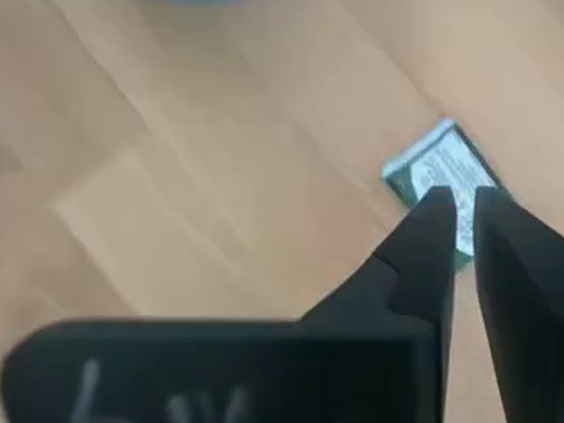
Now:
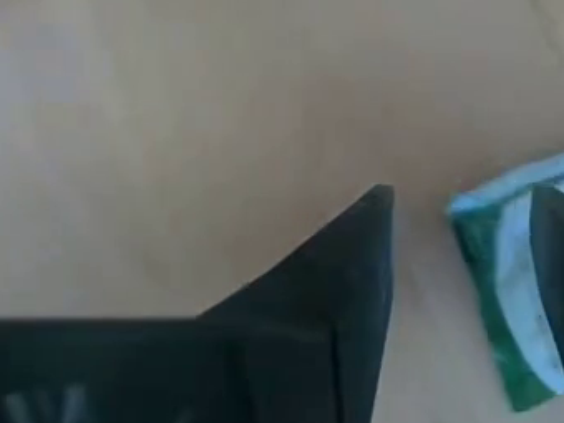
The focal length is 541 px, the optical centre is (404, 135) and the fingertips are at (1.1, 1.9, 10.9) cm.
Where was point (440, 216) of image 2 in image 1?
[379, 178]
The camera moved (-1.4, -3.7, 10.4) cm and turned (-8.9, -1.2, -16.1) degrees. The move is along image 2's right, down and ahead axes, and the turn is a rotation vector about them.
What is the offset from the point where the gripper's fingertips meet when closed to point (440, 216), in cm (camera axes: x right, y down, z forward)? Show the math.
Match in image 1: (379, 178)
Lens distortion: small
With the camera's turn undone = (379, 178) rotated by (8.9, 1.2, 16.1) degrees = (391, 88)
Disparity in y = 88 - 216 = -128 px
Pixels from centre = 88 - 135 = -47 px
Depth = (focal length · move down - pixels from centre · move ahead) / disparity = (541 · (-3.7) - (-47) · 10.4) / (-128) = (-2001.7 - (-488.8)) / (-128) = -1512.9 / (-128) = 11.8 cm
Right of the camera = (x - centre x) · depth / focal length = (440 - 404) · 11.8 / 541 = 0.8 cm
Down from the camera = (y - centre y) · depth / focal length = (216 - 135) · 11.8 / 541 = 1.8 cm
From the fingertips = (right, down, depth) - fingertips = (0.8, 1.8, 11.8) - (1.1, 1.9, 10.9) = (-0.3, -0.1, 0.9) cm
Would the fingertips close on that exact spot? maybe
